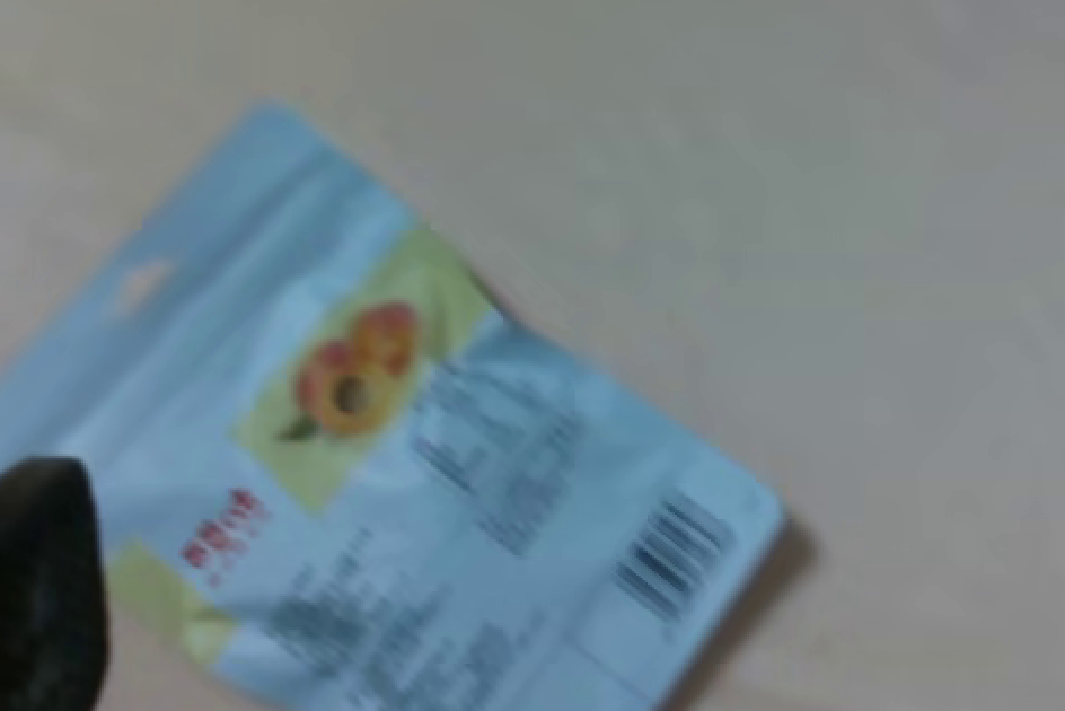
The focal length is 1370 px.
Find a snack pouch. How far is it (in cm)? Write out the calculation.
Location: (391, 511)
Opposite edges: (221, 675), (505, 316)
Span in pixels = √((505 - 221)² + (675 - 316)²) = 458 px
Actual span ≈ 12.5 cm
Distance from the camera = focal length × actual span / span in pixels = 1370 × 12.5 / 458 = 37.4 cm
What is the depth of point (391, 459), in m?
0.385
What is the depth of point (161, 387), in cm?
39.8
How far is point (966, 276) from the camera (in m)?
0.439
